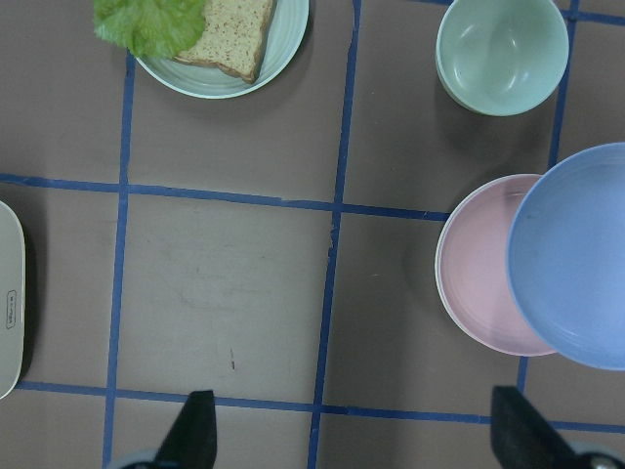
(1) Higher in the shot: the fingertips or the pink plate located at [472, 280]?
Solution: The pink plate located at [472, 280].
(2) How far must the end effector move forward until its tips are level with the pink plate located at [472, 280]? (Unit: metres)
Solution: 0.359 metres.
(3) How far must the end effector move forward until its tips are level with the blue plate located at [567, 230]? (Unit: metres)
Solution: 0.295 metres.
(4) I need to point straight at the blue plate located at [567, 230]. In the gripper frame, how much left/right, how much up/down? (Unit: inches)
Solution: Right: 9.3 inches, up: 1.2 inches.
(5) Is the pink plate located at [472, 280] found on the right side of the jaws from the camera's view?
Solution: Yes.
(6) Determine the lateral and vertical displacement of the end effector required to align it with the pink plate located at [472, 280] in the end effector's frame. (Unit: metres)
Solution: Right: 0.165 metres, down: 0.034 metres.
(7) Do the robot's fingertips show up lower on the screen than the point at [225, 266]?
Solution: Yes.
